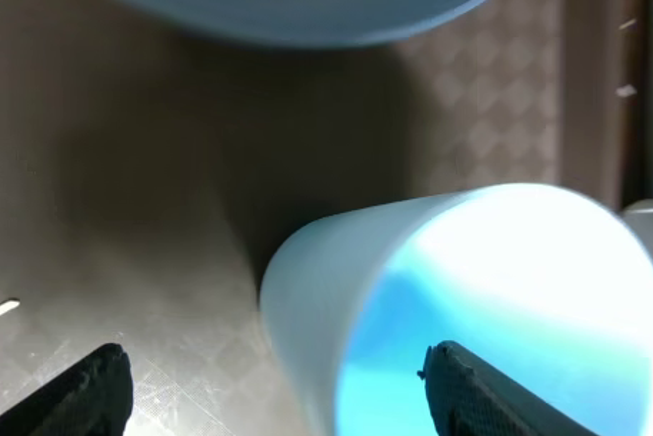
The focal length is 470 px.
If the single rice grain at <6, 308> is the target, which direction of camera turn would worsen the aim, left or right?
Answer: right
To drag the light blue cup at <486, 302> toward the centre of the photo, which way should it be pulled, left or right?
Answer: left
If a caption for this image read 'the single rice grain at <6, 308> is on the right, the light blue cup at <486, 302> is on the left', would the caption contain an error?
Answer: yes
